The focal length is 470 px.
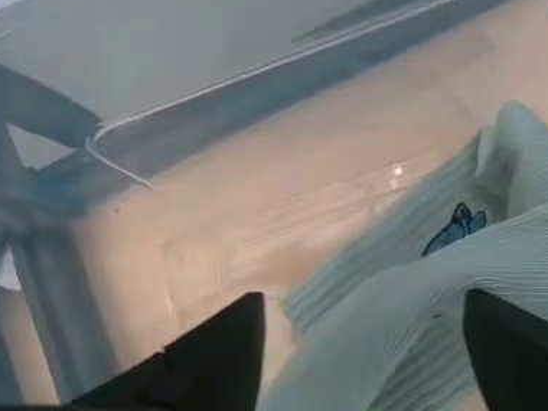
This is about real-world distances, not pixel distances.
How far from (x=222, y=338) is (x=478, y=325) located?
5.3 cm

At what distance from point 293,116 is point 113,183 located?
0.313 ft

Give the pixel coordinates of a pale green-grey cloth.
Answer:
(532, 250)

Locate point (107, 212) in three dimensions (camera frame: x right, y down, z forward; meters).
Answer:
(-0.081, 0.004, 0.237)

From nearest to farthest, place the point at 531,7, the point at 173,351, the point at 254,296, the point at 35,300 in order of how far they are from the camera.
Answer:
the point at 173,351
the point at 254,296
the point at 531,7
the point at 35,300

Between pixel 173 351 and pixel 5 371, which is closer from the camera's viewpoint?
pixel 173 351

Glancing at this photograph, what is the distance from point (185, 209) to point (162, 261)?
0.03m

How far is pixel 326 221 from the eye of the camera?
20.7 cm

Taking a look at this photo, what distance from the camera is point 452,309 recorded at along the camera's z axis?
110mm

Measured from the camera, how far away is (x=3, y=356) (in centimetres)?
23.7

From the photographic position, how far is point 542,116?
0.19m

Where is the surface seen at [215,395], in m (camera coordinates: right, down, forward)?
(-0.009, 0.029, 0.071)

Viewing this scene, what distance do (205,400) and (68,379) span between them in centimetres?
18.0

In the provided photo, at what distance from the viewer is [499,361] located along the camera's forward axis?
0.275ft

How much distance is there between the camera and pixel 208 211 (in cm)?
22.3

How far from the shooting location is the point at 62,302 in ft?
0.76

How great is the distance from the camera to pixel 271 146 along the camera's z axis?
8.61 inches
